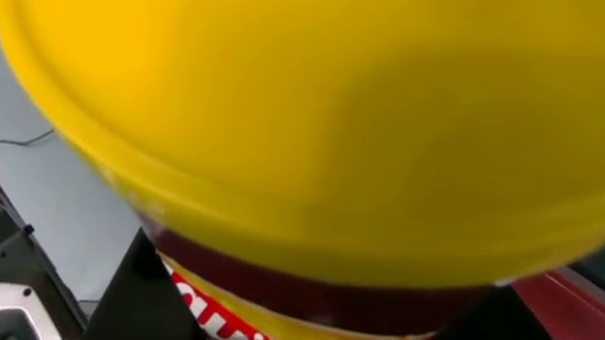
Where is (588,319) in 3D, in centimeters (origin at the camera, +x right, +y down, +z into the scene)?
(14.1, 7.4, 24.4)

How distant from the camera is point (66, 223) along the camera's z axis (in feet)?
4.09

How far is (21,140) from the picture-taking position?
1353 mm

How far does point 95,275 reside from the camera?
118.1cm

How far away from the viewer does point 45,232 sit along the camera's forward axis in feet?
4.07

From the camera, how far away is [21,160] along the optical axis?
1326 millimetres

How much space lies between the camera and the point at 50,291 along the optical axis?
1.277 ft

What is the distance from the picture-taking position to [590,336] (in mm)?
249

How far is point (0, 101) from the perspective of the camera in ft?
4.61

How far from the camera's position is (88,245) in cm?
121.7
